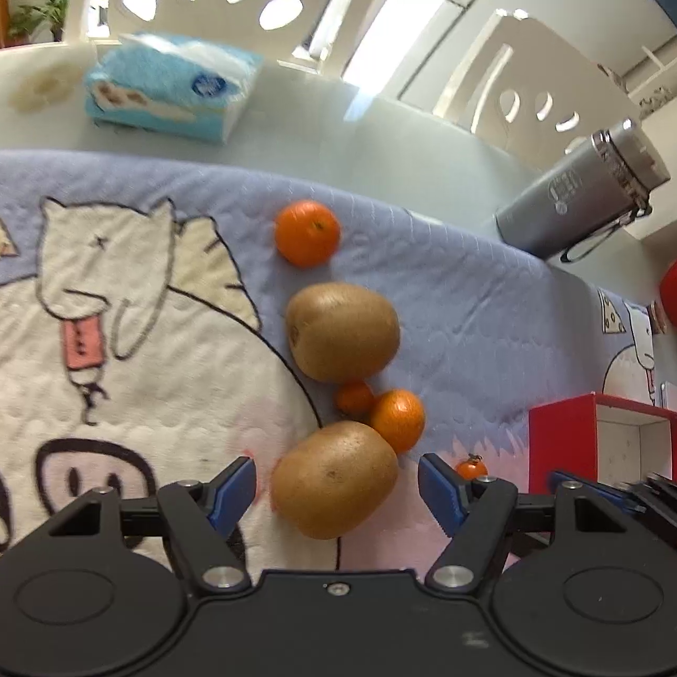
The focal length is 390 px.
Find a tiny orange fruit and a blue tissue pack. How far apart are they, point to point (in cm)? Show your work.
Tiny orange fruit: pixel (354, 397), depth: about 22.6 cm
Blue tissue pack: pixel (173, 87), depth: about 22.0 cm
Gap in the image plane: about 26.4 cm
Depth gap = 22.6 - 22.0 = 0.6 cm
Distance = sqrt(gap in the image plane^2 + depth gap^2) = sqrt(26.4^2 + 0.6^2) = 26.4 cm
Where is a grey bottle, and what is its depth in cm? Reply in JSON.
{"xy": [584, 194], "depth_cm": 27.5}
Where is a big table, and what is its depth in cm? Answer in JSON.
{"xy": [388, 137], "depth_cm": 35.0}
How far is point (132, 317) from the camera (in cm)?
19.9
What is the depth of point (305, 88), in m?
0.328
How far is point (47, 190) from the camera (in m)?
0.184
